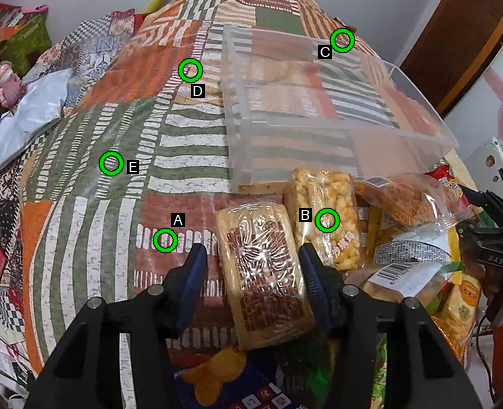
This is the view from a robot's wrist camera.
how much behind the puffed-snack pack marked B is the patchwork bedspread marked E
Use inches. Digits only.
1.0
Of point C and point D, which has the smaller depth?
point D
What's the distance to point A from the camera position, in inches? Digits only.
5.8
